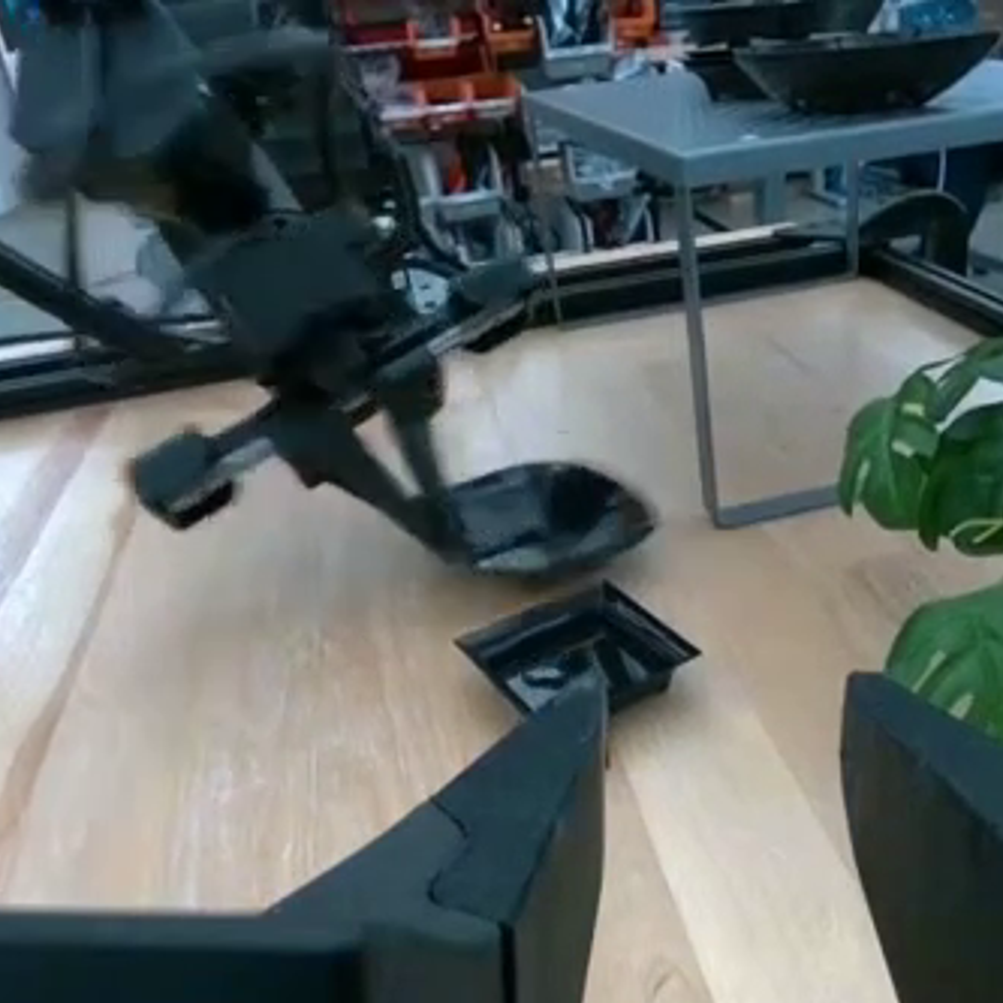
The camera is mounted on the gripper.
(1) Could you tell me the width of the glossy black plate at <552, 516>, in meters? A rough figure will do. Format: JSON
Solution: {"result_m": 0.08}
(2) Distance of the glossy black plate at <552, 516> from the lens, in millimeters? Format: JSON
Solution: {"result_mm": 407}
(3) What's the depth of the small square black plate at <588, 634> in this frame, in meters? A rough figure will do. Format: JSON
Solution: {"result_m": 0.35}
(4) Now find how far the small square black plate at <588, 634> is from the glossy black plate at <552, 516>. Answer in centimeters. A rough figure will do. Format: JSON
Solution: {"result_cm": 8}
